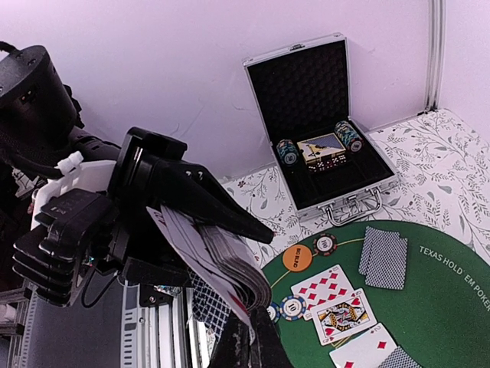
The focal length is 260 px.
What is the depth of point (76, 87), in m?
0.445
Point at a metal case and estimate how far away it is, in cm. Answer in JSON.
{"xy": [334, 110], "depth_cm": 55.3}
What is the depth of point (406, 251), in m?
0.355
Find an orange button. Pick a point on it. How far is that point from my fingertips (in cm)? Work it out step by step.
Where the fingertips would meet: pixel (249, 316), depth ≈ 9.3 cm
Orange button: pixel (296, 257), depth ≈ 41.3 cm
Forward = object depth − fingertip depth = 41.3 − 9.3 = 32.0 cm
Right of the fingertips ≈ 8.1 cm
Down from the fingertips ≈ 6.9 cm
Distance = √(forward² + right² + down²) = √(32.0² + 8.1² + 6.9²) = 33.7 cm
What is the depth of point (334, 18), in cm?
43.2
